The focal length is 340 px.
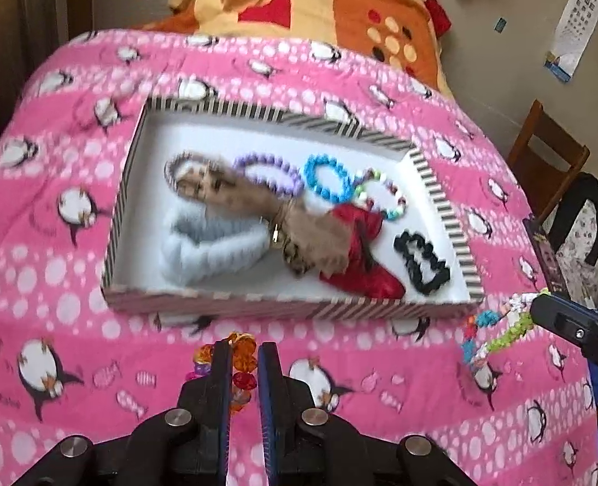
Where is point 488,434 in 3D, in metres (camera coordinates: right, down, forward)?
(0.195, 0.176, 0.254)

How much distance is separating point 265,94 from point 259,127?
0.263 ft

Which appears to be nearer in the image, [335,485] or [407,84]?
[335,485]

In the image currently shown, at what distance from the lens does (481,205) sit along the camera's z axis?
46.9 cm

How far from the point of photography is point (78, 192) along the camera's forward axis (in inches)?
9.81

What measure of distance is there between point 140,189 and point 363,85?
39.0 cm

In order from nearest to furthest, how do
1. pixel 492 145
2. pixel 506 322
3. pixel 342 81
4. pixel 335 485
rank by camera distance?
pixel 335 485
pixel 506 322
pixel 342 81
pixel 492 145

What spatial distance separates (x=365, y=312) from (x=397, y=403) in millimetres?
80

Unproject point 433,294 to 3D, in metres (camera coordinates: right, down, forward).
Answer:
(0.137, 0.049, 0.319)

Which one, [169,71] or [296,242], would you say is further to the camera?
[169,71]

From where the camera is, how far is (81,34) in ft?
1.806

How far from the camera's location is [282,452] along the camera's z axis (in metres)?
0.063

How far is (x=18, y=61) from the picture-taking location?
0.385 meters

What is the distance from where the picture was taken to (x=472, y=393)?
273mm

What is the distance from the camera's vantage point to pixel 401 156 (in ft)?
1.414

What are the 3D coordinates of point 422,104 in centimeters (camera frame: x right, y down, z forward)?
(22.7, -24.5, 53.8)

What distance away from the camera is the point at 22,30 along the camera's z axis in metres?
0.359

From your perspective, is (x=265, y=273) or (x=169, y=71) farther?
(x=169, y=71)

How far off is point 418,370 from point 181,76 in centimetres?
43.4

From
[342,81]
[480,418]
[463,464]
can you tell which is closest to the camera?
[463,464]

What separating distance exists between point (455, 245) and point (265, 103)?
0.927 ft

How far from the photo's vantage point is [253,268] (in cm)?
26.5

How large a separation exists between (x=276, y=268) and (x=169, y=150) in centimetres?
16.3
